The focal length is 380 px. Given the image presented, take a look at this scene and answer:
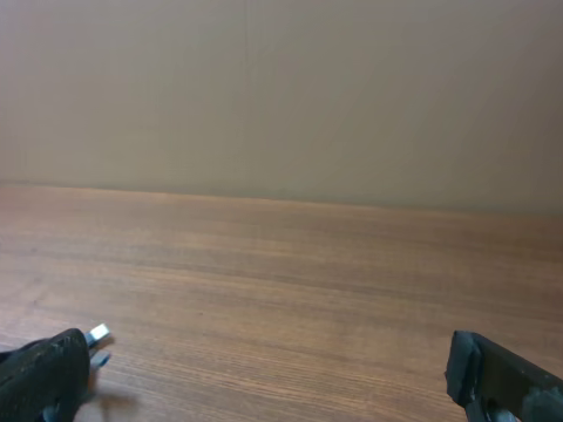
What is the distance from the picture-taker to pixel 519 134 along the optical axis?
0.55 meters

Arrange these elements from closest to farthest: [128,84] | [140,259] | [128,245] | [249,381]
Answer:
[249,381], [140,259], [128,245], [128,84]

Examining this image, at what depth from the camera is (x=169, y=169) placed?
2.302ft

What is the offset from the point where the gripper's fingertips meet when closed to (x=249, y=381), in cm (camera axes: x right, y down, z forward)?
(-2.5, 10.7, 22.1)

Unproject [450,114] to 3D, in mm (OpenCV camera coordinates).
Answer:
(246, -141, 556)

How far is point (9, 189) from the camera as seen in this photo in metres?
0.76

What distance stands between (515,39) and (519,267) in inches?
11.71

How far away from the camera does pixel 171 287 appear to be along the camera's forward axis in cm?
43.7

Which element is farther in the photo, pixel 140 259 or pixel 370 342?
pixel 140 259

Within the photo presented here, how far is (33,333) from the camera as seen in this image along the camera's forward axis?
1.229ft

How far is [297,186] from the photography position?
659mm

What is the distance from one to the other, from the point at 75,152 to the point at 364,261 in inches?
23.43

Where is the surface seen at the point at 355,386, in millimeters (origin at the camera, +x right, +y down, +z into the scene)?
(60, 142, 308)

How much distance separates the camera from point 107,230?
1.899 feet

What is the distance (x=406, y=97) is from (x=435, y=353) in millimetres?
371

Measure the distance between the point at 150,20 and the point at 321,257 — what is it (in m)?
0.46

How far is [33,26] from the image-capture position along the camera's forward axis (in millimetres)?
641

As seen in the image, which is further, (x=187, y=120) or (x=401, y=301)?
(x=187, y=120)

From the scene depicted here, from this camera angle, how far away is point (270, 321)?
1.248 feet

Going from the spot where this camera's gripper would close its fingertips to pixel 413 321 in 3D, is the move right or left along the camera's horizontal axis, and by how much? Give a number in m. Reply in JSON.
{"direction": "right", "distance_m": 0.131}

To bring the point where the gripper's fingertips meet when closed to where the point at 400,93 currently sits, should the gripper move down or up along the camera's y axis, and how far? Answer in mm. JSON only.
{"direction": "up", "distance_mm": 207}

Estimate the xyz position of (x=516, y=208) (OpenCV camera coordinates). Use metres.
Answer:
(0.363, -0.005, 0.590)

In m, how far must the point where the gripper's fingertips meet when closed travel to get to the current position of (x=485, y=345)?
0.05

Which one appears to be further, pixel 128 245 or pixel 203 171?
pixel 203 171

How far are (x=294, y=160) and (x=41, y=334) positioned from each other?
429 millimetres

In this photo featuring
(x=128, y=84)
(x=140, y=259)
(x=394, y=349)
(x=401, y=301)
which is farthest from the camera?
(x=128, y=84)

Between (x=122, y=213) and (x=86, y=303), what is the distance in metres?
0.24
